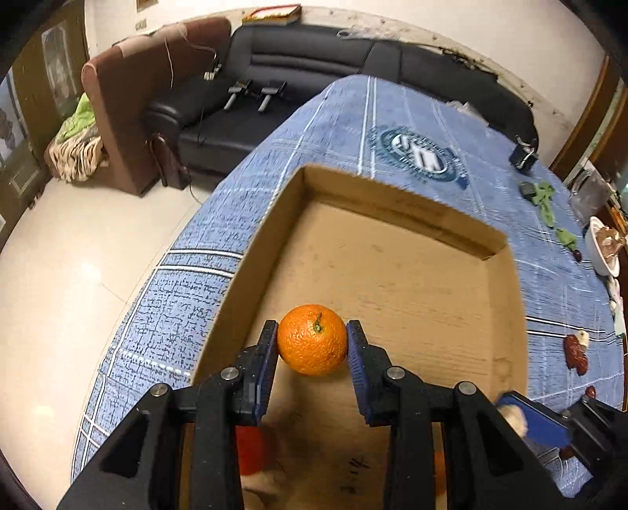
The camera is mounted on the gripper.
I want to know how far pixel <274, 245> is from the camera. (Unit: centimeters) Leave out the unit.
16.5
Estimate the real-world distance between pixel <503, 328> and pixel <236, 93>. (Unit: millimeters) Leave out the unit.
1323
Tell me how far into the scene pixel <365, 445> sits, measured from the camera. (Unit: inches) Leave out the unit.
4.5
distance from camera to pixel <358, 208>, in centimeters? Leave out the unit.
20.1
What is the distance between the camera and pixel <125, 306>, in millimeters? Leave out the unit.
859
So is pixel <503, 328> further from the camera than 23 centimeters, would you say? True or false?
False.
